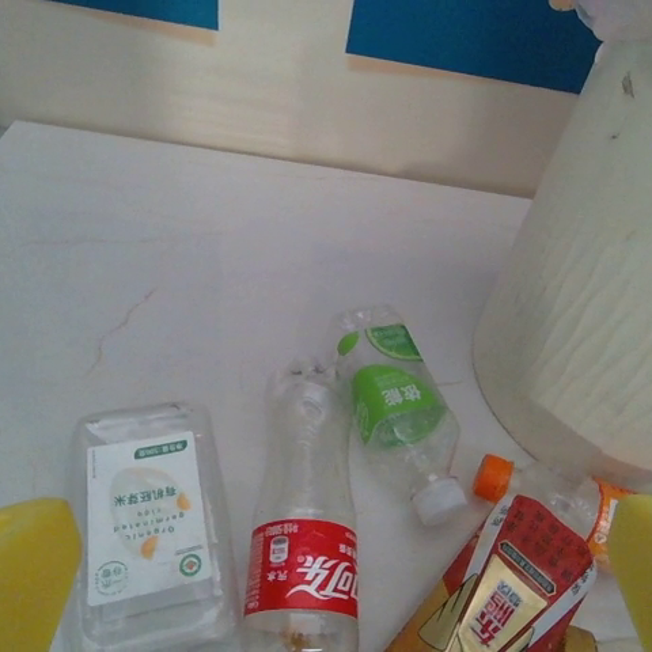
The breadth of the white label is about 6.0 cm.
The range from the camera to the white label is 29.1 cm.
